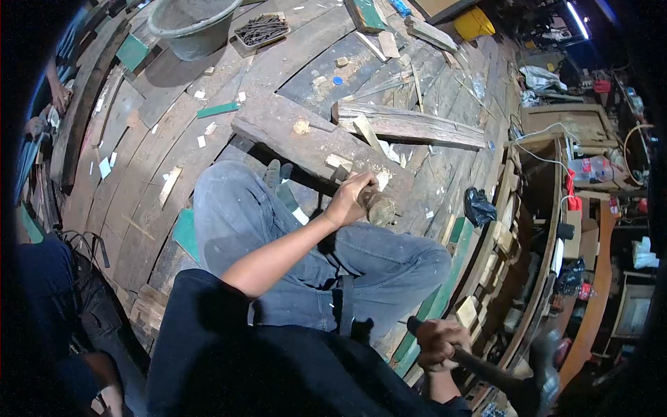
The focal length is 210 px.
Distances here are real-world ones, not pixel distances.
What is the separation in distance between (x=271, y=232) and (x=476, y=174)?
44.87 inches

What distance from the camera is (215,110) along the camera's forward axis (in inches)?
19.56

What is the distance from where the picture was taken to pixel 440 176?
0.871 meters

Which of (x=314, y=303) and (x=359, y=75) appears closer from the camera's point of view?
(x=314, y=303)

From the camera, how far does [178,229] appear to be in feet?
1.403

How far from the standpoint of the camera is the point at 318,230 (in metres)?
0.383

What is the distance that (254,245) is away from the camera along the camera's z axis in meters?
0.351

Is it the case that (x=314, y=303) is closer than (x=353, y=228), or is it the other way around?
(x=314, y=303)

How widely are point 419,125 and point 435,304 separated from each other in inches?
30.10

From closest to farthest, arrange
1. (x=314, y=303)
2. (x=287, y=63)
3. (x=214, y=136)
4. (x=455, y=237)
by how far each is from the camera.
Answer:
(x=314, y=303)
(x=214, y=136)
(x=287, y=63)
(x=455, y=237)

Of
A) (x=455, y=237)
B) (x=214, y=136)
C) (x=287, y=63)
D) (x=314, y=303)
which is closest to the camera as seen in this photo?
(x=314, y=303)

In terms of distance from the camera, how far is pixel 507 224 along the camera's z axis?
1.029 m

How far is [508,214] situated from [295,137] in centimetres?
132.5

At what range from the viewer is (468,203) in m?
0.956

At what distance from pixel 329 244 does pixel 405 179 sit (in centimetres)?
33.0

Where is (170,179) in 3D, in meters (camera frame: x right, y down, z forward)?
(-0.478, -0.072, 0.453)

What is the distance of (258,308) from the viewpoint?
1.132ft

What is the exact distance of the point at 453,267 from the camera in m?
0.869

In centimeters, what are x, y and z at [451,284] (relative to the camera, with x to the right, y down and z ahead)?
(53.0, 38.6, 87.4)

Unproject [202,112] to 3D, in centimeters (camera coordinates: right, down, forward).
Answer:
(-40.2, -26.8, 47.9)

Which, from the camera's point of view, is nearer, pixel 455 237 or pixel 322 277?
pixel 322 277

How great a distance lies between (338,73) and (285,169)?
1.359 ft

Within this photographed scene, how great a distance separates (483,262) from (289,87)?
1188 millimetres
